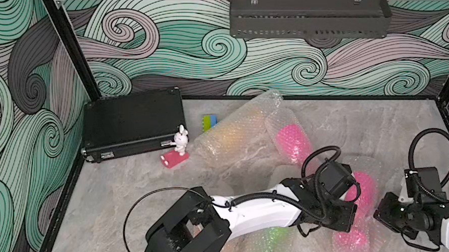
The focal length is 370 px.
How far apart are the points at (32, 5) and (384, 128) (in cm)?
105.1
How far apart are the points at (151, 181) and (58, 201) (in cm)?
27.7
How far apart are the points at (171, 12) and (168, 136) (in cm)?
34.9
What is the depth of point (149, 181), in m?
1.03
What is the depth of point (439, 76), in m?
1.22
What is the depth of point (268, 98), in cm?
113.2
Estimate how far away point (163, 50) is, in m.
1.14
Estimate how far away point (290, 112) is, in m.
1.09
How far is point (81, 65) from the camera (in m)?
1.14
